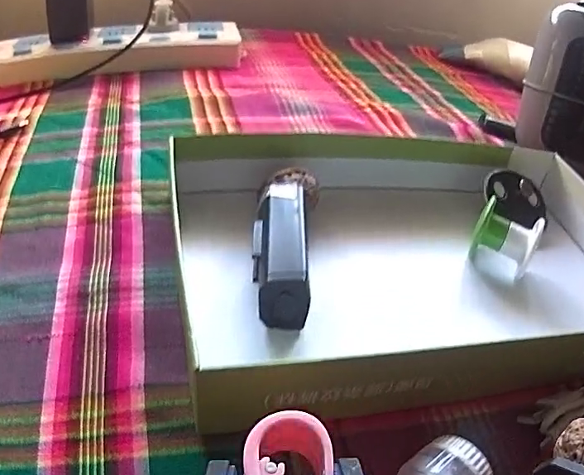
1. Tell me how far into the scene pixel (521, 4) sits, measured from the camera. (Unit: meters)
0.622 m or so.
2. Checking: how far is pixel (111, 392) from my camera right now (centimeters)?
Pixel (111, 392) sits about 16.7 cm away.
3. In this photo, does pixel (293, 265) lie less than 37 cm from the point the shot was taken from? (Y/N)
Y.
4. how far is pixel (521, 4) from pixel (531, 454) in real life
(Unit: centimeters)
About 66.3 cm.
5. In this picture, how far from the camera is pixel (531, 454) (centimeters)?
16.6 cm or so.
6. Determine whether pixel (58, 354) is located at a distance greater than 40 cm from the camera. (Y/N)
N.
